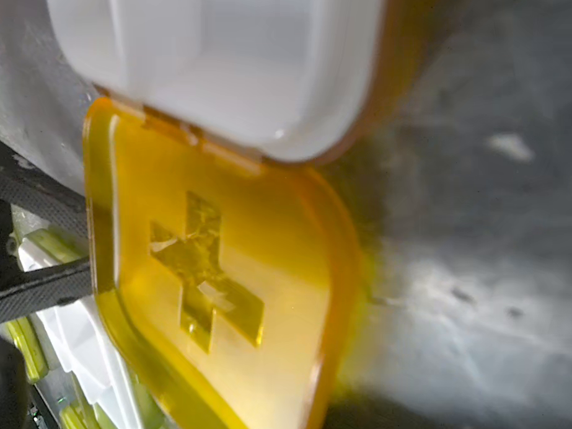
The z-distance from the camera to pixel (245,421) is 3.7 inches.
The z-distance from the camera to pixel (227,343) is 3.5 inches.
The z-distance from the camera to pixel (75,317) is 6.0 inches.
The z-distance from the camera to pixel (100,237) is 4.2 inches.
The z-distance from the camera to pixel (106,132) is 3.5 inches.
The z-distance from the camera to pixel (110,332) is 4.6 inches.
A string stretched from pixel (227,343) to pixel (75,317) would measure 3.7 inches.
